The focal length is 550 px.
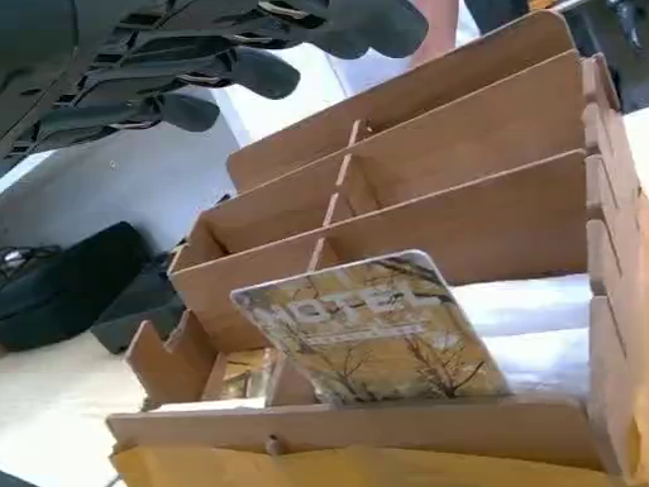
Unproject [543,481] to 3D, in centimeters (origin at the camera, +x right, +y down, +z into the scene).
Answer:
(5.3, 5.8, 13.3)

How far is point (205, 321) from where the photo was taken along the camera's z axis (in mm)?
280

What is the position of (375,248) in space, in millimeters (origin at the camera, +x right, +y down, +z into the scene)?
(19, 2, 215)

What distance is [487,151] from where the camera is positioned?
230mm

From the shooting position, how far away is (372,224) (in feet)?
0.69

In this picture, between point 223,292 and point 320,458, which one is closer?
point 320,458

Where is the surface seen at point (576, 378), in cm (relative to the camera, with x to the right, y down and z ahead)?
(6.5, 3.5, 14.5)

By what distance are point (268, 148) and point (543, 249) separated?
0.17 metres

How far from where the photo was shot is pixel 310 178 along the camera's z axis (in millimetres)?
267

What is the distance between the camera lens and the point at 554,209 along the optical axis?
181 mm

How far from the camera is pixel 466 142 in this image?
0.760ft

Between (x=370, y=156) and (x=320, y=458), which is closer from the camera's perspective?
(x=320, y=458)

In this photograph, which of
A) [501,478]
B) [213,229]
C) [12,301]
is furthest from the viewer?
[12,301]

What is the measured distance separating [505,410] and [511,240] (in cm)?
7.6

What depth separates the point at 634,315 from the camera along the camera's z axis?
15.9cm

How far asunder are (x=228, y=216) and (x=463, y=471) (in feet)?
0.64

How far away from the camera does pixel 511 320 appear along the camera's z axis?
0.575ft

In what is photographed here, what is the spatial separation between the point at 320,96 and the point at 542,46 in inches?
15.34

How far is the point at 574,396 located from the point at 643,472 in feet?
0.07

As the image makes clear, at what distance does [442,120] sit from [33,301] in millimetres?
736

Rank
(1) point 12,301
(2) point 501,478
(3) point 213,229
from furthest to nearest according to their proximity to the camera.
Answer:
(1) point 12,301
(3) point 213,229
(2) point 501,478

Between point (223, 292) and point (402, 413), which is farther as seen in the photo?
point (223, 292)

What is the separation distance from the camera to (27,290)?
2.543 feet
